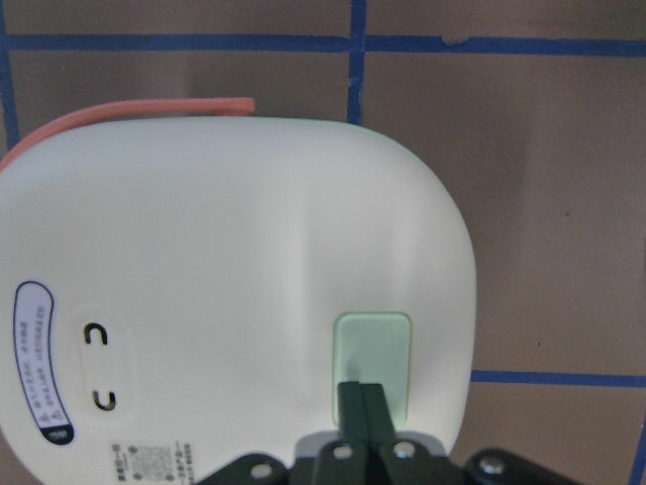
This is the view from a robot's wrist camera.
closest to cam between the pale green button located at column 372, row 349 and pixel column 386, row 119?
=> The pale green button located at column 372, row 349.
closest to cam between pixel column 50, row 17 and pixel column 124, row 290?
=> Pixel column 124, row 290.
closest to cam between pixel column 611, row 172 and pixel column 335, row 202?
=> Pixel column 335, row 202.
From this vantage point, how far off is pixel column 555, row 278?
=> 33.9 centimetres.
depth from camera for pixel column 323, row 43
=> 30.5 centimetres.
If you measured straight from pixel column 335, row 202 to the pale green button located at column 372, row 349 with a ruler, what would you get?
=> 5.0 centimetres.
how far apart pixel column 555, row 278 and pixel column 323, row 43
=> 23.1 centimetres.
